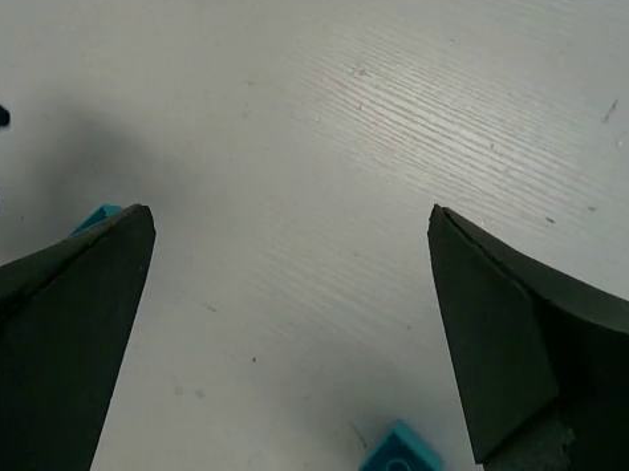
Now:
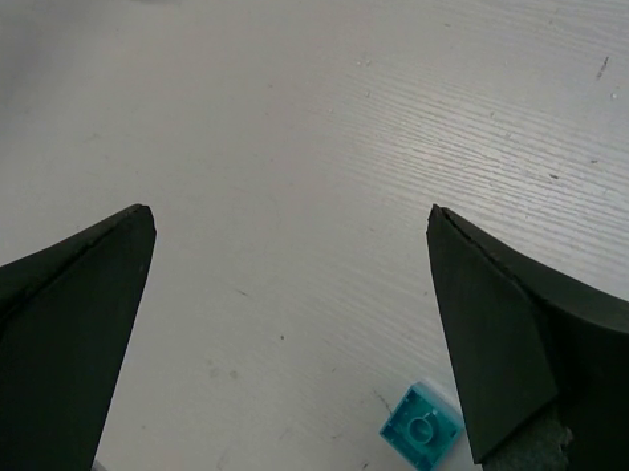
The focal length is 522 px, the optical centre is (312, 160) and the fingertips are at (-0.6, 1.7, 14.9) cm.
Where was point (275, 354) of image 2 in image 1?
[245, 377]
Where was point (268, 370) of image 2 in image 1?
[237, 393]
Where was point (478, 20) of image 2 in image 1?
[486, 40]
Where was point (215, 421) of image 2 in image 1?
[179, 440]
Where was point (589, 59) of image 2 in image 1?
[599, 99]
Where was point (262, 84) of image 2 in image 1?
[239, 78]
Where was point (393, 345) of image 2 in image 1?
[371, 377]
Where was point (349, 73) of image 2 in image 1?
[340, 80]
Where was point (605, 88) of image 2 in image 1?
[612, 133]
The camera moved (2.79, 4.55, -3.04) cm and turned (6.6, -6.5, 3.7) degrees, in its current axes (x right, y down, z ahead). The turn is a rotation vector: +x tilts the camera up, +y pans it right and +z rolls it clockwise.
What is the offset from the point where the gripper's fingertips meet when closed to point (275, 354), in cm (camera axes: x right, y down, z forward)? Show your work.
Same point in image 1: (245, 377)
Lens distortion: small
Without the rotation = (245, 377) rotated by (-6.6, 6.5, -3.7) degrees = (319, 452)
Disparity in y = 452 - 354 = 98 px
Pixels from centre = 452 - 160 = 292 px
Depth = (focal length × move down - pixels from centre × move ahead) / disparity = (522 × 4.55 - 292 × (-3.04)) / 98 = (2375.1 - (-887.68)) / 98 = 3262.78 / 98 = 33.3 cm
Right of the camera = (x - centre x) × depth / focal length = (275 - 312) × 33.3 / 522 = -2.4 cm
Down from the camera = (y - centre y) × depth / focal length = (354 - 160) × 33.3 / 522 = 12.4 cm
From the fingertips = (right, down, depth) - fingertips = (-2.4, 12.4, 33.3) - (-0.6, 1.7, 14.9) = (-1.8, 10.7, 18.4) cm
Between the fingers? no
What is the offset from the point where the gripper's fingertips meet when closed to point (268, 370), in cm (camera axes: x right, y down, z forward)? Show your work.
Same point in image 1: (237, 393)
Lens distortion: small
Without the rotation = (237, 393) rotated by (-6.6, 6.5, -3.7) degrees = (312, 470)
Disparity in y = 470 - 370 = 100 px
Pixels from centre = 470 - 160 = 310 px
Depth = (focal length × move down - pixels from centre × move ahead) / disparity = (522 × 4.55 - 310 × (-3.04)) / 100 = (2375.1 - (-942.4)) / 100 = 3317.5 / 100 = 33.2 cm
Right of the camera = (x - centre x) × depth / focal length = (268 - 312) × 33.2 / 522 = -2.8 cm
Down from the camera = (y - centre y) × depth / focal length = (370 - 160) × 33.2 / 522 = 13.4 cm
From the fingertips = (right, down, depth) - fingertips = (-2.8, 13.4, 33.2) - (-0.6, 1.7, 14.9) = (-2.2, 11.7, 18.3) cm
Between the fingers? no
